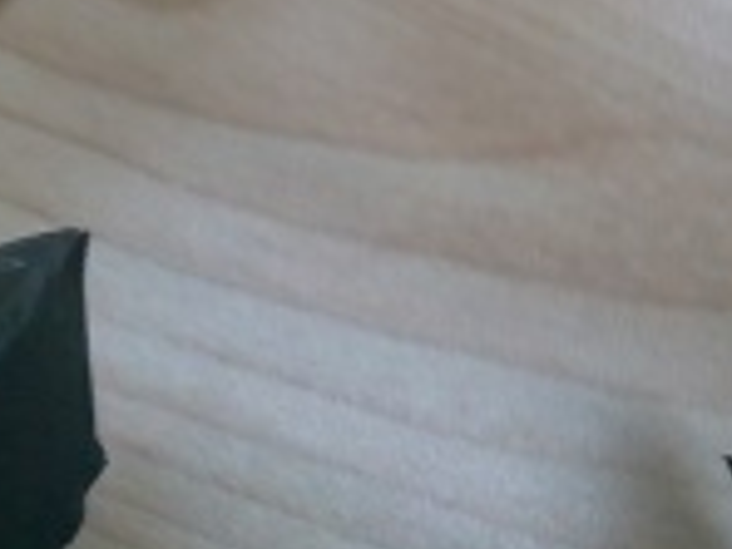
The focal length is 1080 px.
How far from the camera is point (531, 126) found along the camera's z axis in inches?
5.40

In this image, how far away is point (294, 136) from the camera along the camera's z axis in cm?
13.5

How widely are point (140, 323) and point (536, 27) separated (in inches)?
2.60

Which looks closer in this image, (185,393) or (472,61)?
(185,393)

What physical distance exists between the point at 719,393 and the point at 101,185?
76 millimetres

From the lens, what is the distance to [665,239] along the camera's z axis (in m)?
0.13

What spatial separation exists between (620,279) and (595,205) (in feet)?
0.03

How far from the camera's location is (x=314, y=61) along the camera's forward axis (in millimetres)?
141

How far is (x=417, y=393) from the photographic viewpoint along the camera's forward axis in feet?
0.40

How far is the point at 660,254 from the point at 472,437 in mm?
33

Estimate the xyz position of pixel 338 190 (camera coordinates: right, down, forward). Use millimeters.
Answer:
(-3, -10, 132)

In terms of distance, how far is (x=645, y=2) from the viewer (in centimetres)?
14.7

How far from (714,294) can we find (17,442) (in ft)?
0.27

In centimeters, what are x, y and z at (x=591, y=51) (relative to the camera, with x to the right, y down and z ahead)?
(3.0, -3.0, 14.3)

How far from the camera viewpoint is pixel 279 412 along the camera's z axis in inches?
4.68

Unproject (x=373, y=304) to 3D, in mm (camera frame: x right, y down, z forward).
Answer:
(1, 3, 125)

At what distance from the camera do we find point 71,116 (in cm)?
13.5

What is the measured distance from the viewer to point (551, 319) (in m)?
0.12

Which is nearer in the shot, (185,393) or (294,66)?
(185,393)

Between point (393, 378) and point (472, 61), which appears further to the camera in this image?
point (472, 61)

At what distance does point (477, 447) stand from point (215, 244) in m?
0.04
